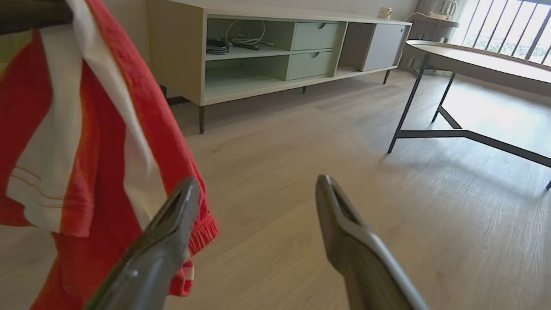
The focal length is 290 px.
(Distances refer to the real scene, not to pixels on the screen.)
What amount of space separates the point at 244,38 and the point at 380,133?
874mm

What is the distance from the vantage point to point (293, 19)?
1.392 m

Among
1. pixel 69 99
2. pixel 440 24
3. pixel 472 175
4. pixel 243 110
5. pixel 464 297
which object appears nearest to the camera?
pixel 69 99

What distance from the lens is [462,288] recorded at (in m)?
0.794

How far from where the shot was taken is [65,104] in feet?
0.444

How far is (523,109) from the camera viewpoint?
8.247ft

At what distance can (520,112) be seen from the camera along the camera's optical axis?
94.27 inches

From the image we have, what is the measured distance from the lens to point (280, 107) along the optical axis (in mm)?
1764

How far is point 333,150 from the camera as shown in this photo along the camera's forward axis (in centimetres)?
137.0

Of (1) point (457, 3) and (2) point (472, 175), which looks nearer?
(2) point (472, 175)

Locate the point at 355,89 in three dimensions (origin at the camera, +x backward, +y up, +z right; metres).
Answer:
(-2.306, 0.506, 0.615)

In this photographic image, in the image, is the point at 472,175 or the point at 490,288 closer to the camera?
the point at 490,288

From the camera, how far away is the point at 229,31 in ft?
4.834

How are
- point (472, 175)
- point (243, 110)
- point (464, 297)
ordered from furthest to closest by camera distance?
point (243, 110)
point (472, 175)
point (464, 297)

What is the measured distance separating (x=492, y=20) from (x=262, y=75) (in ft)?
9.337

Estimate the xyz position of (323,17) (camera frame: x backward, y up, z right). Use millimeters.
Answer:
(-1506, 710, 251)

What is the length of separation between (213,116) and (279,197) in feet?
2.310

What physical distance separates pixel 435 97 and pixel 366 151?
140.9 cm

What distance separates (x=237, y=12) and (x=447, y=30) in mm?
2533

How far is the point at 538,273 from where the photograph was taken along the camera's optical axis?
0.882 meters

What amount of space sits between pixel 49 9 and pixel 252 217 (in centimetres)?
82.2

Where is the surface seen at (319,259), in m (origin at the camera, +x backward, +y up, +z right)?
(-0.804, -0.273, 0.115)

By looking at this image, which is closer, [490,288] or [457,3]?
[490,288]
